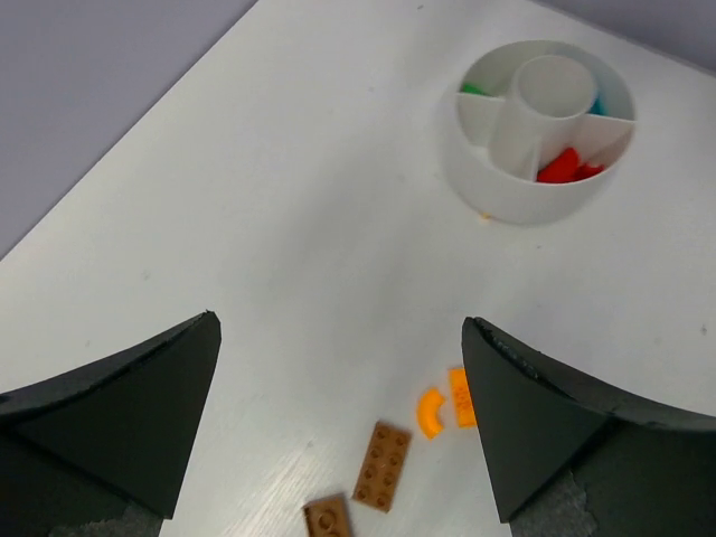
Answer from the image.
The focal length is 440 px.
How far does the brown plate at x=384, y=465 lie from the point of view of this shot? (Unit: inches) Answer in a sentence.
The camera is separated from the brown plate at x=384, y=465 by 14.2 in.
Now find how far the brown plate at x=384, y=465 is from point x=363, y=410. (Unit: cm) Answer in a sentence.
distance from point x=363, y=410 to the brown plate at x=384, y=465 is roughly 4.9 cm
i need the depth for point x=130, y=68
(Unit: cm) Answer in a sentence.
The distance between the lens and point x=130, y=68 is 44.9 cm.
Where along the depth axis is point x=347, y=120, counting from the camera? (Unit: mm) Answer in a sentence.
The range from the camera to point x=347, y=120 is 481 mm.
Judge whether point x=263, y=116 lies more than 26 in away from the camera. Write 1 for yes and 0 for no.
0
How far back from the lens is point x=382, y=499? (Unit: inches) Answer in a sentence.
Measured from the camera, point x=382, y=499 is 13.8 in away.
